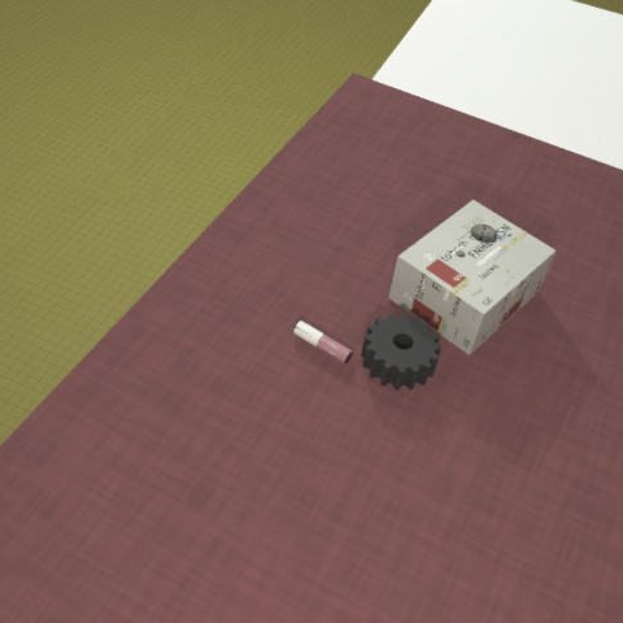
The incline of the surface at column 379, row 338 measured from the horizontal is 1°.
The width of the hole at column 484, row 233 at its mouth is 21 millimeters.
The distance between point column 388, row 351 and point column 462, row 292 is 66 millimeters.
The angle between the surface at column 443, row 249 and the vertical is 90°.
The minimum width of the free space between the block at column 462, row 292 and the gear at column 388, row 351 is 15 millimeters.
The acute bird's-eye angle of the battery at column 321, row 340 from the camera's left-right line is 35°.
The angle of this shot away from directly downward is 42°.
